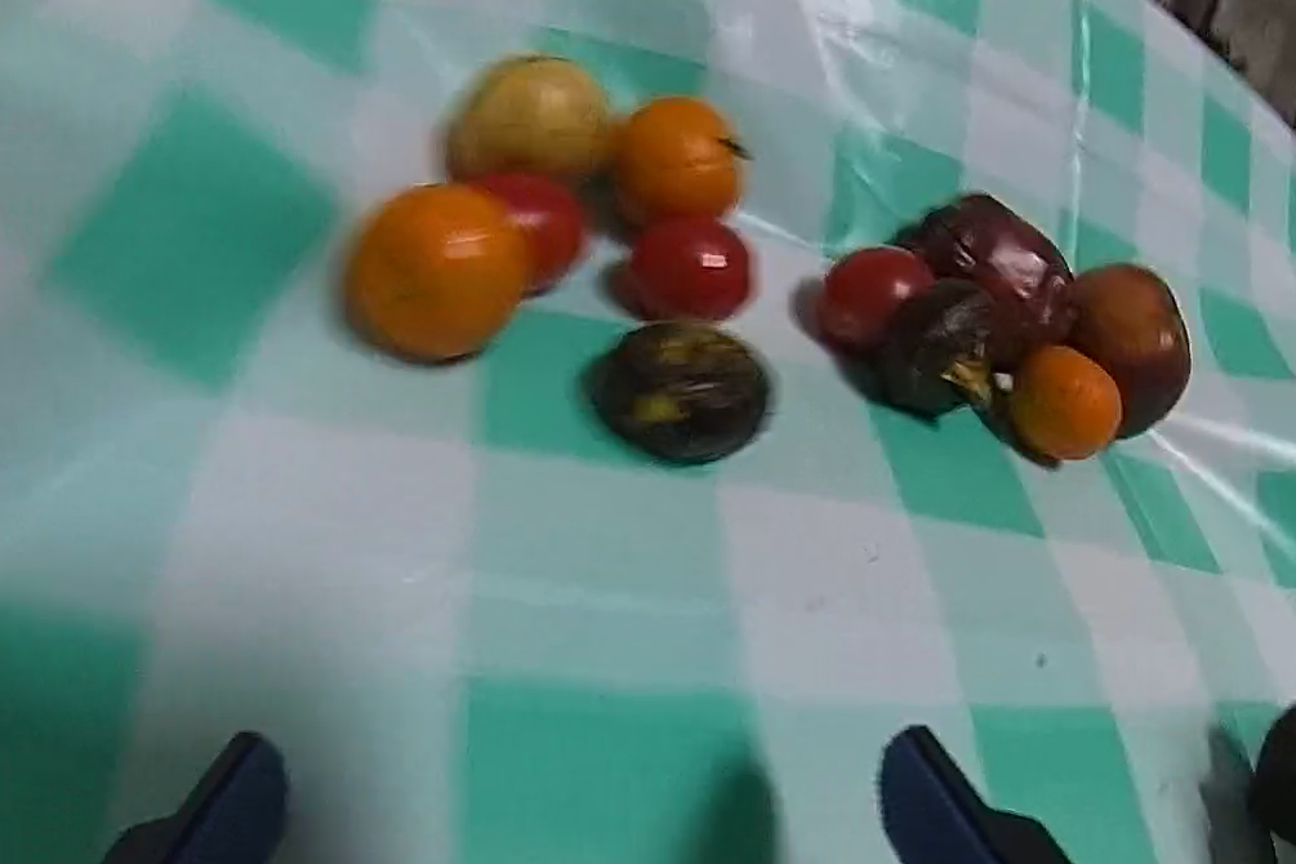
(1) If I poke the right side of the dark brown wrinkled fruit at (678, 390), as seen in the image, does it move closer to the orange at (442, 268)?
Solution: yes
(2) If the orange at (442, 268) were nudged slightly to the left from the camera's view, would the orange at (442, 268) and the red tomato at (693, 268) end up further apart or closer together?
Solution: further apart
